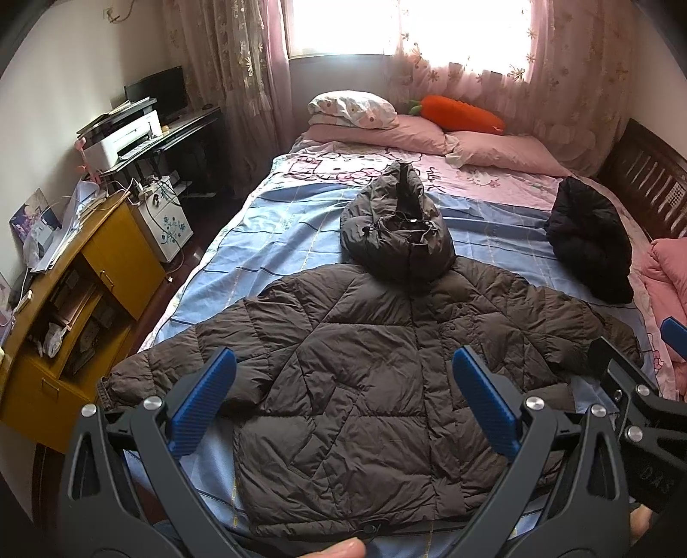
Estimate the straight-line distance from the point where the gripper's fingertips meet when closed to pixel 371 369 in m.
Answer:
0.346

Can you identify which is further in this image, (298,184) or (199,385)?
(298,184)

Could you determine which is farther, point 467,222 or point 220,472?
point 467,222

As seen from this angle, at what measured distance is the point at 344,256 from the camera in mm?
649

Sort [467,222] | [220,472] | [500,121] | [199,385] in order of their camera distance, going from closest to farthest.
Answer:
[199,385] → [220,472] → [467,222] → [500,121]

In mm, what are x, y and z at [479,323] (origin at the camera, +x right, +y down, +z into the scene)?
(278, 101, 483)

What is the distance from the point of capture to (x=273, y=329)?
47.7 cm

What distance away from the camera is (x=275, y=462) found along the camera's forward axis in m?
0.319

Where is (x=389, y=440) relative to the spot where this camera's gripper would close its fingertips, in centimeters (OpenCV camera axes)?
(7.2, 22.8, 22.3)

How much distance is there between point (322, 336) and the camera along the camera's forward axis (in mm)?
473

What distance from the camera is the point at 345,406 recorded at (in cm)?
39.7

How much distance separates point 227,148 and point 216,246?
125.1cm

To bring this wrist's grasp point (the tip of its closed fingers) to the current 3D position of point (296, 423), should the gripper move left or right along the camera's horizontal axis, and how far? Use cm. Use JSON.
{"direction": "left", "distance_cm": 7.6}

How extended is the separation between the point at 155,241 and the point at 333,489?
148.6 centimetres

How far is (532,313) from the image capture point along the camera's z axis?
0.472 m

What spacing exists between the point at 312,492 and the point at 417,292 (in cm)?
42.9

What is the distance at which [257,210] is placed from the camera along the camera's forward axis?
0.820 m

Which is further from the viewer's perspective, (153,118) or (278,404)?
(153,118)

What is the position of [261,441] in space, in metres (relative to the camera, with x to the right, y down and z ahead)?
(-0.130, 0.267, 0.344)

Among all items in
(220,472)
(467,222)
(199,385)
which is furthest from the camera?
(467,222)

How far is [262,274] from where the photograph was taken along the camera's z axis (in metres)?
0.604

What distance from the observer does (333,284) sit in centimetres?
54.3

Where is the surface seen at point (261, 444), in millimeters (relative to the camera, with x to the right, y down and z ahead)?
(-130, 270, 341)

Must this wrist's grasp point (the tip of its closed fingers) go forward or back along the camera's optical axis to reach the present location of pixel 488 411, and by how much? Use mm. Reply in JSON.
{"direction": "back", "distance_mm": 51}

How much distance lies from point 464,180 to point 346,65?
98.3cm

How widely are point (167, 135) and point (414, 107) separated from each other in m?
1.367

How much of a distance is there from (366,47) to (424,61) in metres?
0.347
